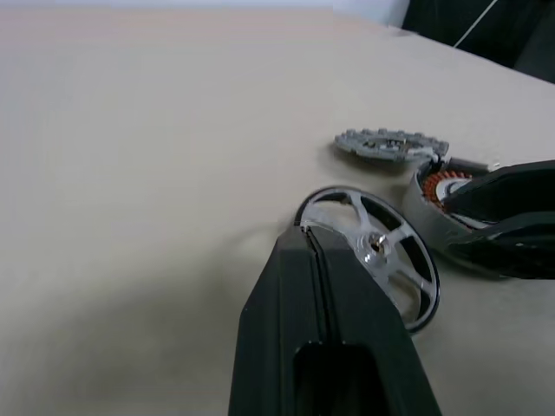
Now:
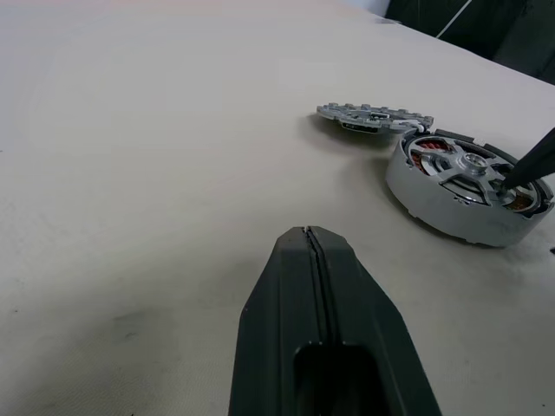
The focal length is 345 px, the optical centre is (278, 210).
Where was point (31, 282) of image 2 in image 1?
[82, 323]
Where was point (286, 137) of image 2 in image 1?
[305, 168]
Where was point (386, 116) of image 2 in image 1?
[402, 141]
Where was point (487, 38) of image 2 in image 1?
[509, 43]
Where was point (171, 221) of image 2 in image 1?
[201, 260]
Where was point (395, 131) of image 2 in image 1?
[410, 161]
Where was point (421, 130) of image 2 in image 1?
[436, 160]
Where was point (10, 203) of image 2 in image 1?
[60, 247]
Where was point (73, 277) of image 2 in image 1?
[117, 318]
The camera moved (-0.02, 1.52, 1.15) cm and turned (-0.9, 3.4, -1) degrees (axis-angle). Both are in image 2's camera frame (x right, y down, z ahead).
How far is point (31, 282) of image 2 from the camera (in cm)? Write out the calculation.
Same point in image 1: (82, 323)
Lens distortion: small
Without the rotation = (82, 323) rotated by (0.9, -3.4, 1) degrees = (53, 317)
Shift in y = 317 − 282 = 35 px
Pixels from centre = 317 − 210 = 107 px
Depth = (focal length × move down − pixels from centre × move ahead) ÷ shift = (345 × 1.52 − 107 × 1.15) ÷ 35 = (524.4 − 123.05) ÷ 35 = 401.35 ÷ 35 = 11.5 cm
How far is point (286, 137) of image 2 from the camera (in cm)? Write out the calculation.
Same point in image 1: (305, 168)
Lens distortion: small
Without the rotation = (305, 168) rotated by (0.9, -3.4, 1) degrees = (285, 163)
Shift in y = 163 − 137 = 26 px
Pixels from centre = 163 − 210 = -47 px
Depth = (focal length × move down − pixels from centre × move ahead) ÷ shift = (345 × 1.52 − (-47) × 1.15) ÷ 26 = (524.4 − (-54.05)) ÷ 26 = 578.45 ÷ 26 = 22.2 cm
